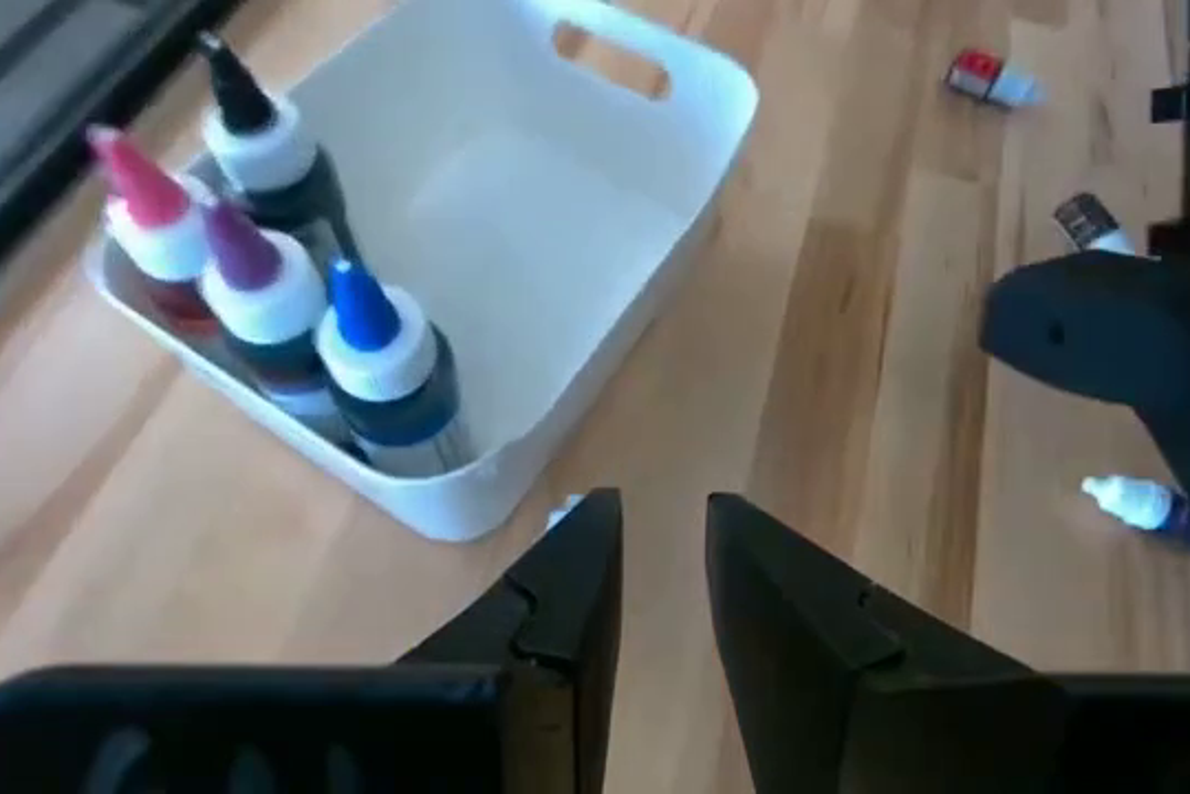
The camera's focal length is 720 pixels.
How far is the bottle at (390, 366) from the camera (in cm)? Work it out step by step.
Physical span ≈ 3.2 cm
Edges: (333, 386), (448, 348)
Span in pixels = √((448 - 333)² + (386 - 348)²) = 121 px
Depth = focal length × physical span / span in pixels = 720 × 3.2 / 121 = 19.0 cm
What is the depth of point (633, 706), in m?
0.233
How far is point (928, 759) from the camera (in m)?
0.050
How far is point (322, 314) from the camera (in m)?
0.193
